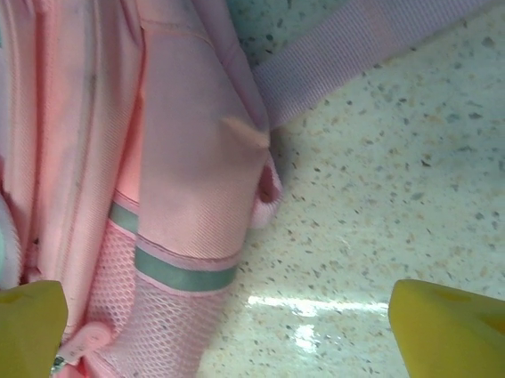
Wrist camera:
Is the flat webbing strap located at [380, 27] rightward of where the gripper currently is? Return a boolean.
True
How far ahead of your fingertips is the flat webbing strap located at [380, 27], counting only the way the gripper faces? No need to be exact. Don't use digits.
Seventy-two millimetres.
Using the camera on my hand, how far up or down is the flat webbing strap located at [380, 27] from where I point? No need to be exact. Don't use digits.
Sixty-two millimetres up.
